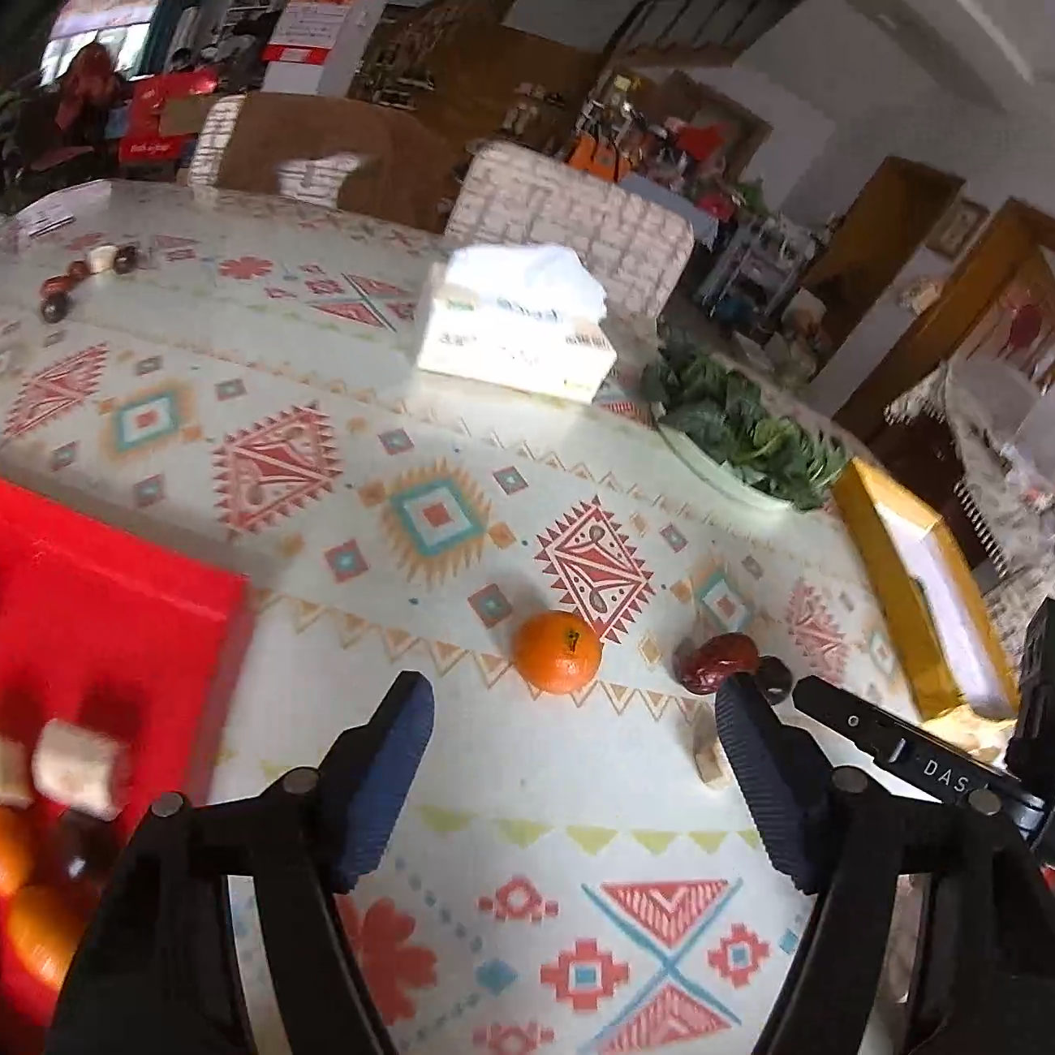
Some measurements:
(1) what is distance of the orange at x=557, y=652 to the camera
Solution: 0.200 m.
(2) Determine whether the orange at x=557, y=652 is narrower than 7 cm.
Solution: Yes.
